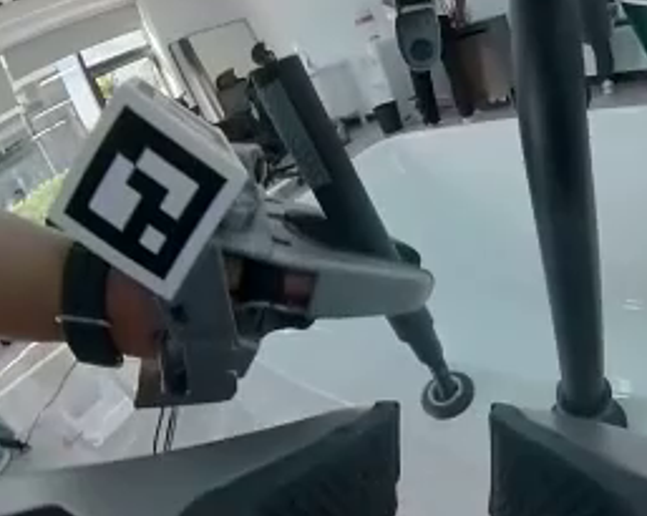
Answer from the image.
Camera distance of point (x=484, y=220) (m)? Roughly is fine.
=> 0.9m
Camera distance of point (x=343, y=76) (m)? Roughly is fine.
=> 4.0m
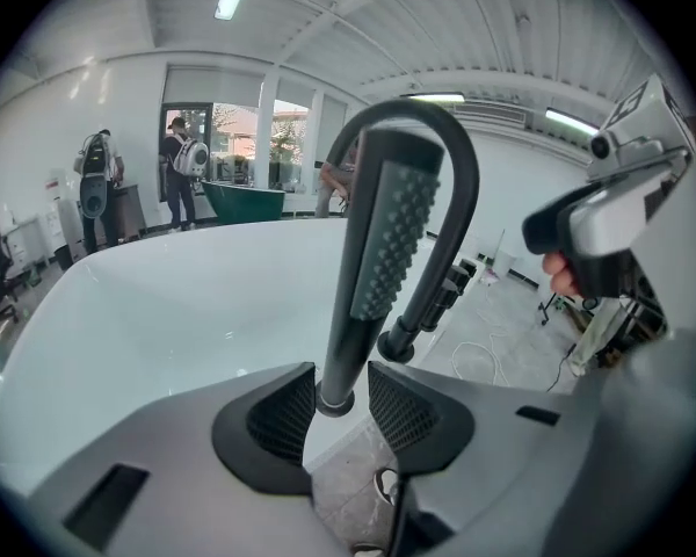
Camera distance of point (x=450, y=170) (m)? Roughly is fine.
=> 3.2m
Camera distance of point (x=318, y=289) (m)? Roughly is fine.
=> 1.0m
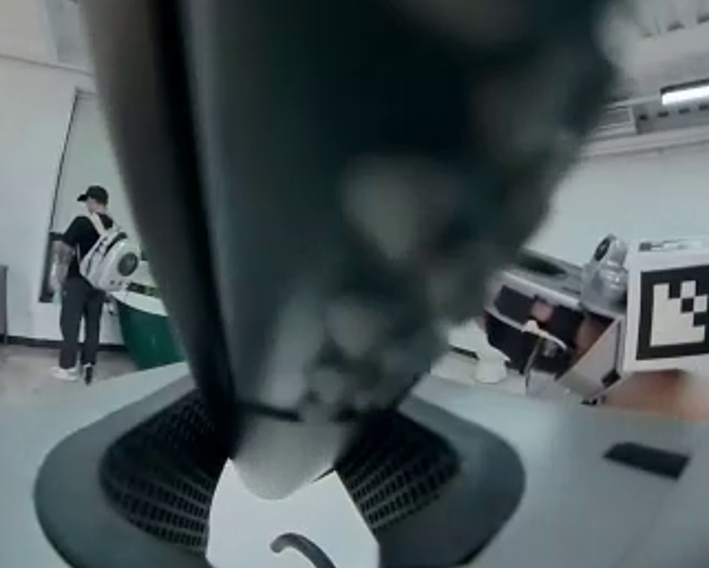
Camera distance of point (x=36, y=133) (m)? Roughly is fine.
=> 1.9m
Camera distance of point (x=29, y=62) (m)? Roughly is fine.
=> 1.7m
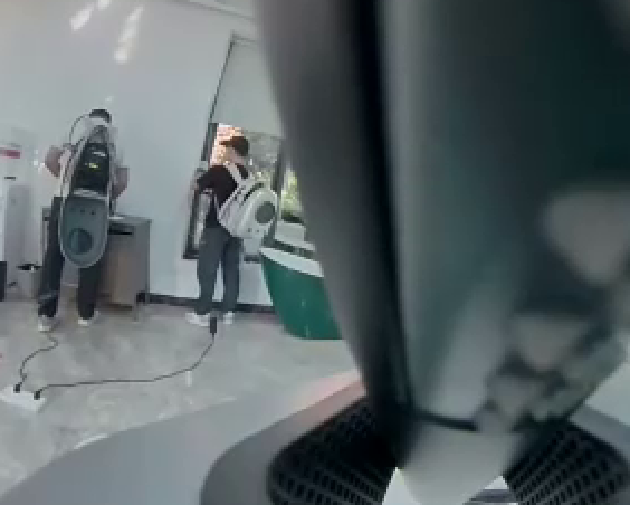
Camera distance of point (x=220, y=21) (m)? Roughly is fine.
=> 2.9m
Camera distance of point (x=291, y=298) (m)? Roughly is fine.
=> 2.9m
